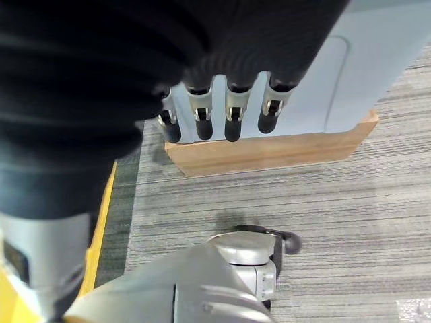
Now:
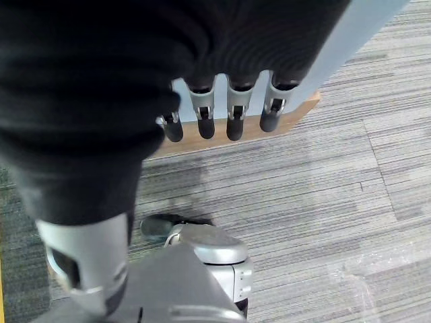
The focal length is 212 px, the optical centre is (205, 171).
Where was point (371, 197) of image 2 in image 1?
out of view
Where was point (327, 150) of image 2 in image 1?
[395, 178]
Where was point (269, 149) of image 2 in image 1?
[328, 172]
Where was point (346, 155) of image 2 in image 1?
[418, 184]
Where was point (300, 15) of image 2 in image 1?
on the gripper
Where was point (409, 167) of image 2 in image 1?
out of view
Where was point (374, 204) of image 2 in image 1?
out of view
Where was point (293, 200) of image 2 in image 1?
[355, 225]
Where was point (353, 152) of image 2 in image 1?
[426, 182]
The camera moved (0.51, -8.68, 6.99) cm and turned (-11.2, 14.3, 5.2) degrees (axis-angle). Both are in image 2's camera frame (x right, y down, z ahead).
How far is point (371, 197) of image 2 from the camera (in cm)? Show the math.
Same point in image 1: out of view, so can't triangulate
Estimated depth ≈ 60.7 cm
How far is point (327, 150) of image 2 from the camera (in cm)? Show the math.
Same point in image 1: (395, 178)
Lens distortion: small
Without the rotation = (395, 178) rotated by (11.2, -14.3, -5.2) degrees = (316, 126)
Shift in y = 126 − 150 = -24 px
Pixels from centre = 126 − 171 = -45 px
Depth = (focal length × move down − pixels from centre × move ahead) / shift = (212 × (-8.68) − (-45) × 6.99) / (-24) = (-1840.16 − (-314.55)) / (-24) = -1525.61 / (-24) = 63.6 cm
